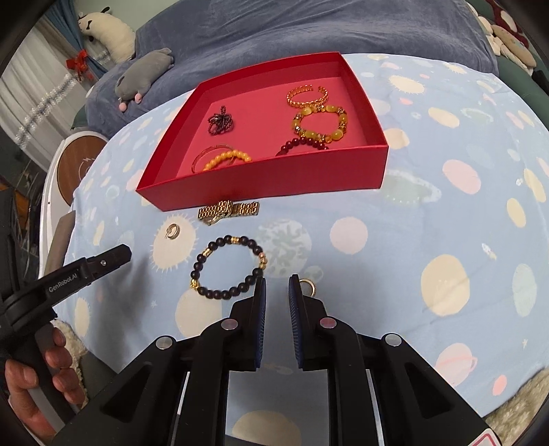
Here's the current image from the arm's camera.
**Question:** In this photo, does point column 224, row 259 lie less than 0.09 meters from the point the shot was taken from? Reply YES or NO.
**Answer:** NO.

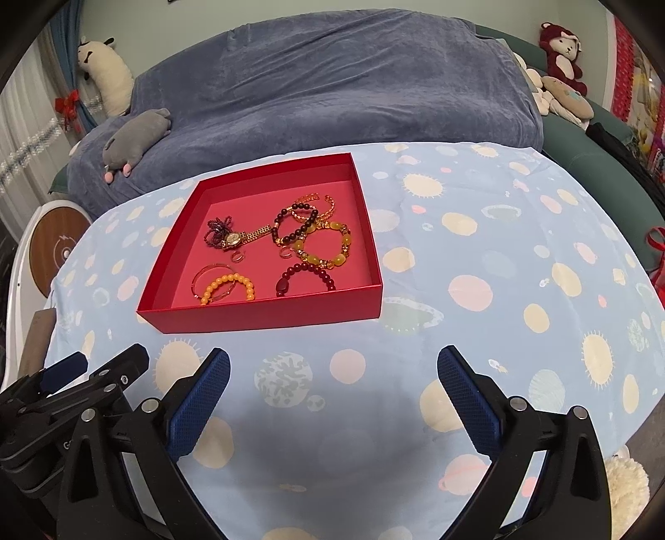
**Question:** In this photo, does point column 224, row 408 lie less than 0.4 meters from the point the shot was taken from? Reply YES or NO.
**Answer:** YES.

